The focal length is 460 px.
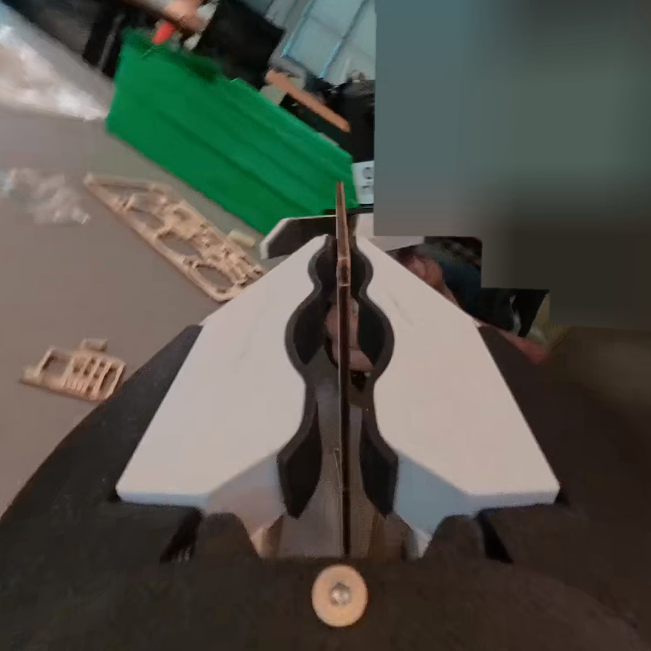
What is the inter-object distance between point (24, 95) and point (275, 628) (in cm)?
55.8

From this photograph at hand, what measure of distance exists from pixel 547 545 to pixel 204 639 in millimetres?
42

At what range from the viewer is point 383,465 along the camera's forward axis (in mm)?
73

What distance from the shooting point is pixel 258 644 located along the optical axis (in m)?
0.05

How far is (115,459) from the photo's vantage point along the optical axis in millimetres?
73

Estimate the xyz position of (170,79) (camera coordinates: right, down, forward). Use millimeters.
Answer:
(-156, -251, 452)

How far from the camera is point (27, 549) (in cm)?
6.3

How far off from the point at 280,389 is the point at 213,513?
2.4cm

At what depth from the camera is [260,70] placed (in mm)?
3109

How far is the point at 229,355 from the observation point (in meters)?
0.09

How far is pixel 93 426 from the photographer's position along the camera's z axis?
0.08 m

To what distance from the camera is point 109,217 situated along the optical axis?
0.36 meters

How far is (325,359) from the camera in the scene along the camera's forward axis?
1.197 ft

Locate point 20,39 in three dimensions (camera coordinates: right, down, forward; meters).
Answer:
(-0.397, -0.376, 0.587)

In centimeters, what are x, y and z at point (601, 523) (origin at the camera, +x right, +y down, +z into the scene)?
(3.7, 2.6, 6.2)
